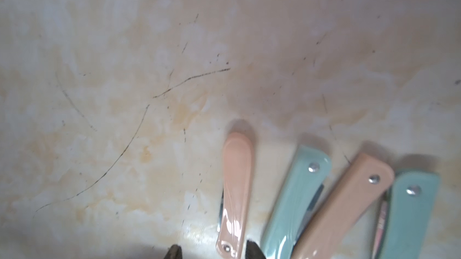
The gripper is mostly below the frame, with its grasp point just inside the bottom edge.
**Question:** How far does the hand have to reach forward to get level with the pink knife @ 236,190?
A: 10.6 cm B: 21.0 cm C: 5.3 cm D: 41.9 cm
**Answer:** C

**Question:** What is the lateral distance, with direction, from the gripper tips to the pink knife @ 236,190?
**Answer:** right: 1.6 cm

